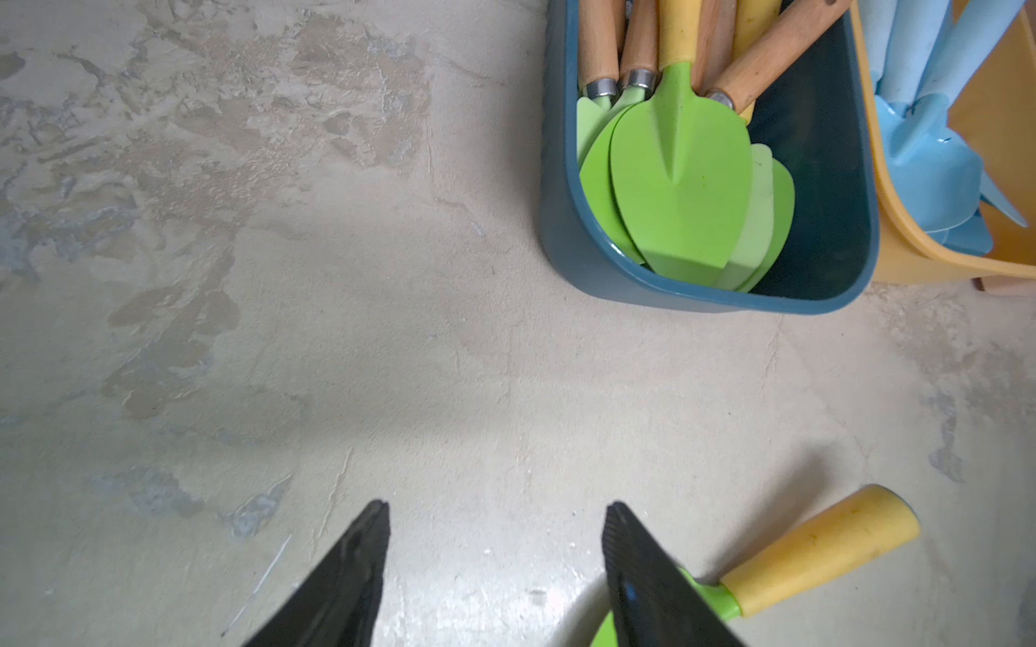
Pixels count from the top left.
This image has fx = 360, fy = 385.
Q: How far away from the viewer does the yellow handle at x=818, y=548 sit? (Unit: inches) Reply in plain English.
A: Its depth is about 7 inches.
